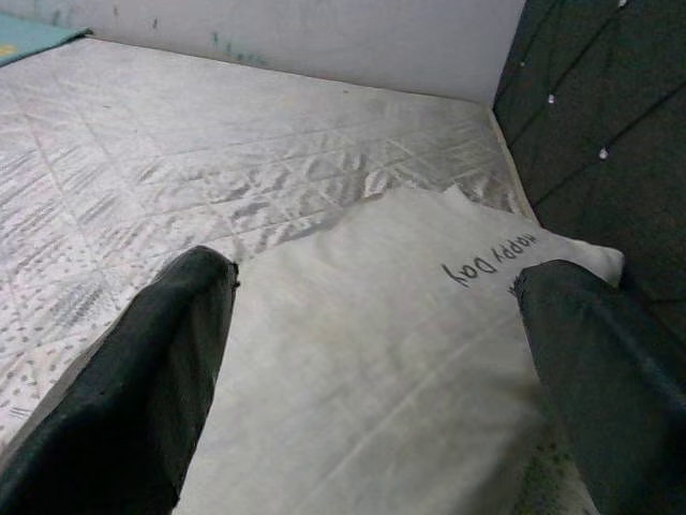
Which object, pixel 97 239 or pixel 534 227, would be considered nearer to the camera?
pixel 534 227

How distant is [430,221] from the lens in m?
0.457

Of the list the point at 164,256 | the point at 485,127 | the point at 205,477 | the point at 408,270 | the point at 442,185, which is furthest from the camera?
the point at 485,127

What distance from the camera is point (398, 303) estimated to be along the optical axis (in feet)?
1.145

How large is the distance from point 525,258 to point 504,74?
2.744 ft

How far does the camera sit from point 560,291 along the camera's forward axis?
8.6 cm

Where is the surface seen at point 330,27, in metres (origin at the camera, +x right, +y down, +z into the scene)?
(-0.037, -0.601, 1.152)

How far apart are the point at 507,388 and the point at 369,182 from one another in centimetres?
54.2

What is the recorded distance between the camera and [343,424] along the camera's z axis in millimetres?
275

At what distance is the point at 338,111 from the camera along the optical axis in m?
1.046

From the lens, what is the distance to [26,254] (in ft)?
1.859

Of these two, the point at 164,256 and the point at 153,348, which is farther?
the point at 164,256

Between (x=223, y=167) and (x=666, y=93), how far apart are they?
65.1 cm

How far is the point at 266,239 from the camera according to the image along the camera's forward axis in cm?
65.3

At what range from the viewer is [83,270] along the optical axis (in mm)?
557

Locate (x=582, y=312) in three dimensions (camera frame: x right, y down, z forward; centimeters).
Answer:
(4.2, 1.0, 7.8)

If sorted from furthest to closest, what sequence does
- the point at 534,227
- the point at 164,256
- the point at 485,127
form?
the point at 485,127 > the point at 164,256 > the point at 534,227

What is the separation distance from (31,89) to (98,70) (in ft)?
0.568

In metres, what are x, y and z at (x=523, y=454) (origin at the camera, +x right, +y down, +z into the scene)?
(0.138, 0.153, 0.337)

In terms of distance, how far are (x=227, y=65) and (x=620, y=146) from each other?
39.74 inches

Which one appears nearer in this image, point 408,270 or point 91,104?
point 408,270

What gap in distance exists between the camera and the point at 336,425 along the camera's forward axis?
0.898ft

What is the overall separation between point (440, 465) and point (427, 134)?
0.836 metres
